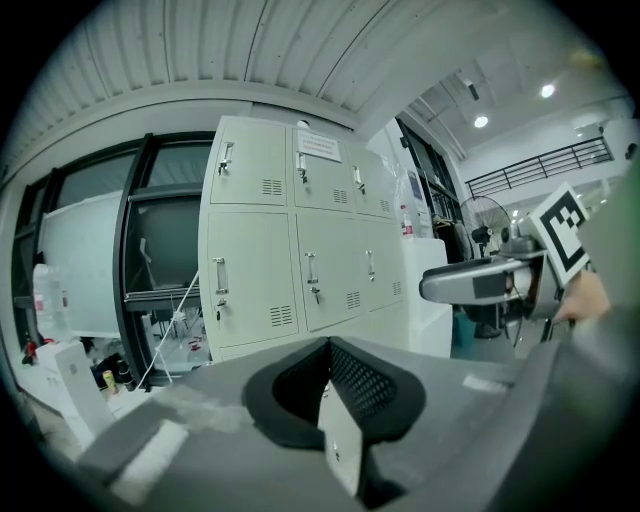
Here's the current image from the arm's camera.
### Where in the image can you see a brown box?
not visible

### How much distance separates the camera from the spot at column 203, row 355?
about 44.0 inches

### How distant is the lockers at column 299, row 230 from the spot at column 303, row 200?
about 4.8 inches

